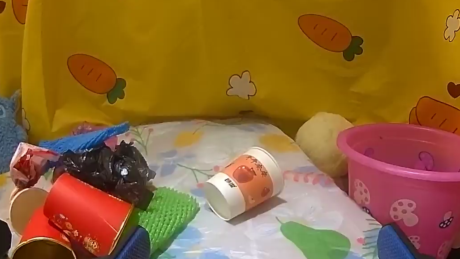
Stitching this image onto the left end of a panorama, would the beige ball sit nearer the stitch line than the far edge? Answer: yes
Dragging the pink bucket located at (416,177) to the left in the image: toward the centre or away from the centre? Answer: toward the centre
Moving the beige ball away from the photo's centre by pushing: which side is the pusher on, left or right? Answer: left
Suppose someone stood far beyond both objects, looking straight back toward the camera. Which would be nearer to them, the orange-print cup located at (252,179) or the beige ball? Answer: the beige ball
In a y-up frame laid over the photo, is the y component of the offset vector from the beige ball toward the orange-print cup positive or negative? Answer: negative
